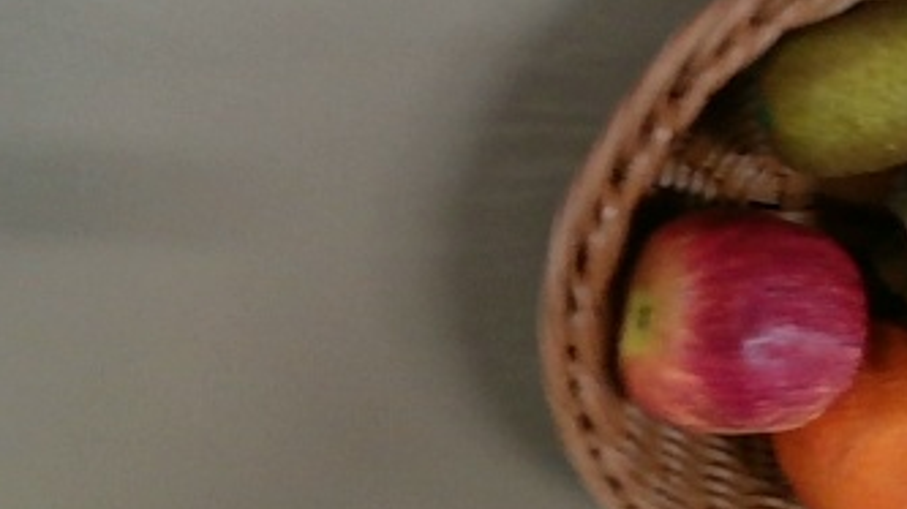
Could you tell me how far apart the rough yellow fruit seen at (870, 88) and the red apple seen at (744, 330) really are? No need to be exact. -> Around 0.08 meters.
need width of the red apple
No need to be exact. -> Around 0.07 meters.
